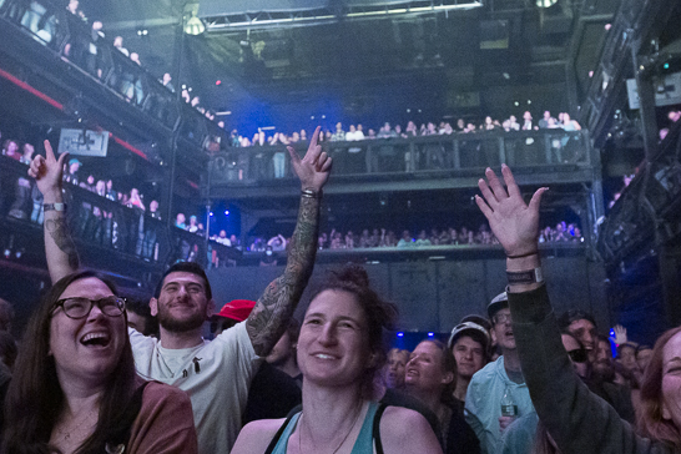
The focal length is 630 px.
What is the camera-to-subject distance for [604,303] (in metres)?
14.7

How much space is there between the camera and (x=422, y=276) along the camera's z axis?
16.2m

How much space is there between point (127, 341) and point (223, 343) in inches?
32.5

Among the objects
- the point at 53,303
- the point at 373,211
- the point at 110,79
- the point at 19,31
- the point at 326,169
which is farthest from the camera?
the point at 373,211

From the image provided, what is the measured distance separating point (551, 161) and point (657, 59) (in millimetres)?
6401

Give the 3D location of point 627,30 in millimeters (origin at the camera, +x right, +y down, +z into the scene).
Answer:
(5222, -3578, 11093)

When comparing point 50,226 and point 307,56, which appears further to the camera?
point 307,56

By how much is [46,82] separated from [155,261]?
4.85 m

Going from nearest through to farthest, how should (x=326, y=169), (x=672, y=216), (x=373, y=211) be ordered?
1. (x=326, y=169)
2. (x=672, y=216)
3. (x=373, y=211)

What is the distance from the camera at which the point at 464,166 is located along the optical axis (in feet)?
55.5

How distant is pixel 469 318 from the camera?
492cm

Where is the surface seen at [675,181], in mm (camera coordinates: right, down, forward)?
(4865, -680, 9000)

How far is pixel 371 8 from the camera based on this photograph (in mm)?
14637

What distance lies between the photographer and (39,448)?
1.79 m

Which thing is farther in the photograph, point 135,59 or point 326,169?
point 135,59

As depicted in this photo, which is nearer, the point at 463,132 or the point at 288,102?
the point at 463,132

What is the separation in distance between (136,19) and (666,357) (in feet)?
63.1

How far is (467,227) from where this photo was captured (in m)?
19.6

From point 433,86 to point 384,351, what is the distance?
67.2ft

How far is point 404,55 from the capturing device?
20051mm

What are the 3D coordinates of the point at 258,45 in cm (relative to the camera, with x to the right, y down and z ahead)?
(-259, -586, 1989)

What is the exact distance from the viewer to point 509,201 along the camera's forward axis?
77.7 inches

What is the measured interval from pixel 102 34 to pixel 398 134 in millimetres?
8115
